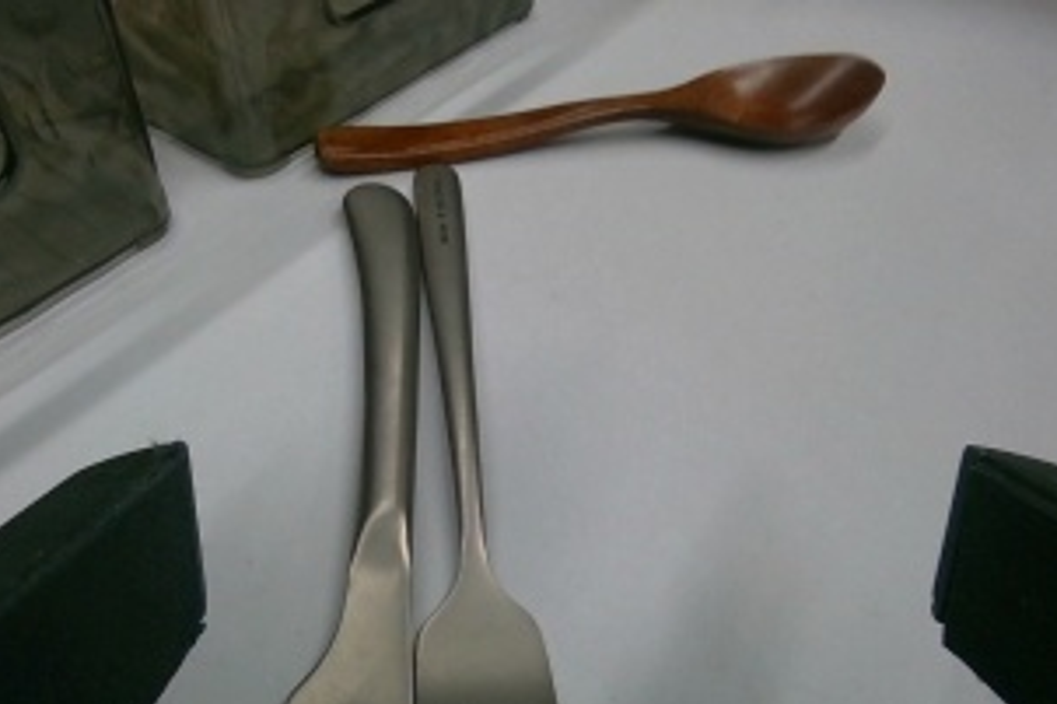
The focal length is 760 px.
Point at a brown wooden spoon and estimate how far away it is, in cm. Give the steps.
Pixel: (785, 99)
Opposite edges: (319, 135), (874, 95)
Apparent size = sqrt((874 - 319)^2 + (135 - 95)^2) = 556 px
True size: about 17.4 cm
Distance = focal length * true size / apparent size = 760 * 17.4 / 556 = 23.8 cm
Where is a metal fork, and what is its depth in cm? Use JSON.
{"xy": [488, 695], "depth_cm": 12.8}
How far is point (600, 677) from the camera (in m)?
0.13
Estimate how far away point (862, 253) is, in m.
0.22
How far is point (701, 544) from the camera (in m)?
0.15
